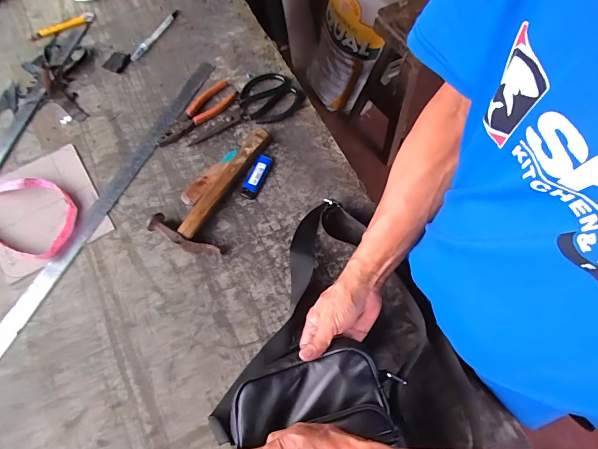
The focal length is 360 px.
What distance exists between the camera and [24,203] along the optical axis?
586 millimetres

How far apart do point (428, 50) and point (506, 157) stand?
0.14 meters

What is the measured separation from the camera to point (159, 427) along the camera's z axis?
1.532 feet

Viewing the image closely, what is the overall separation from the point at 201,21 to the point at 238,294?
578 mm

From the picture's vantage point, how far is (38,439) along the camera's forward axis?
0.46 metres

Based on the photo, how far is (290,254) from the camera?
1.779ft

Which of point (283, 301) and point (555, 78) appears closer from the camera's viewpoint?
point (555, 78)

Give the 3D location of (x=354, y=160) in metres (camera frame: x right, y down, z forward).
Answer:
(0.243, -0.281, 1.587)

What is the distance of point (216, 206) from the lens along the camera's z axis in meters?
0.58

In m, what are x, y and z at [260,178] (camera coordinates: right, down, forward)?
(-0.063, -0.076, 0.597)

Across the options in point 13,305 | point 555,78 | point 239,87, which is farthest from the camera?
point 239,87

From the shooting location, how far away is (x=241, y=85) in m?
0.69

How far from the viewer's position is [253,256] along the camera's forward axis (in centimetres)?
55.7

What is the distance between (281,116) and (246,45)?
0.19 metres

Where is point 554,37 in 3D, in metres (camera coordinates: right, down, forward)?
(0.145, -0.105, 0.206)

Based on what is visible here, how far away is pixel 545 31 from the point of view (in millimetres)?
215

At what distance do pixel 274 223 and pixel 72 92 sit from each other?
0.47 metres

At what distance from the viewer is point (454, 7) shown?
299mm

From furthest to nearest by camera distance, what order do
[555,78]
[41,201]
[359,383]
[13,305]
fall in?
1. [41,201]
2. [13,305]
3. [359,383]
4. [555,78]

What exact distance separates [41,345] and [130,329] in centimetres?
12.1

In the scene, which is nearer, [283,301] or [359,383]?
[359,383]

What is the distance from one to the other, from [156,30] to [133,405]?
69.2 cm

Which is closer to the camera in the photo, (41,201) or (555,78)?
(555,78)
